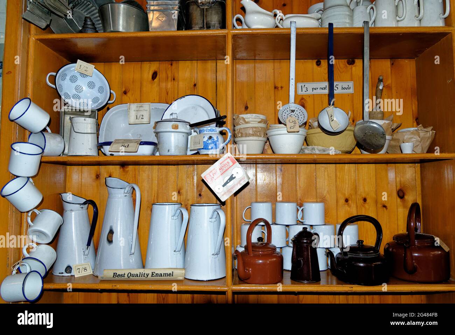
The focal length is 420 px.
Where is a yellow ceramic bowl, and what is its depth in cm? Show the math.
Position in the image: (332, 140)
Edge pixels: (306, 137), (356, 142)
Apparent size = sqrt((356 - 306)**2 + (142 - 137)**2) = 50 px
Actual size ~ 17.2 cm
Depth = focal length * actual size / apparent size = 420 * 17.2 / 50 = 144.5 cm
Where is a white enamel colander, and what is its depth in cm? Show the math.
Position in the image: (82, 88)
Edge pixels: (48, 75), (114, 100)
Apparent size = sqrt((114 - 48)**2 + (100 - 75)**2) = 71 px
Actual size ~ 26.2 cm
Depth = focal length * actual size / apparent size = 420 * 26.2 / 71 = 155.0 cm
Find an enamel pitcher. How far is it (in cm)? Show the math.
Position in the image: (119, 228)
Edge pixels: (116, 268), (123, 181)
Apparent size = sqrt((123 - 116)**2 + (268 - 181)**2) = 87 px
Actual size ~ 29.6 cm
Depth = focal length * actual size / apparent size = 420 * 29.6 / 87 = 142.9 cm
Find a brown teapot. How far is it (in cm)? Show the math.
Position in the image: (417, 253)
Edge pixels: (407, 213), (433, 282)
Apparent size = sqrt((433 - 407)**2 + (282 - 213)**2) = 74 px
Actual size ~ 23.6 cm
Depth = focal length * actual size / apparent size = 420 * 23.6 / 74 = 133.9 cm
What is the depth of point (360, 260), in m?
1.32
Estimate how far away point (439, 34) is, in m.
1.40
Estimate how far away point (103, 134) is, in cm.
156.5
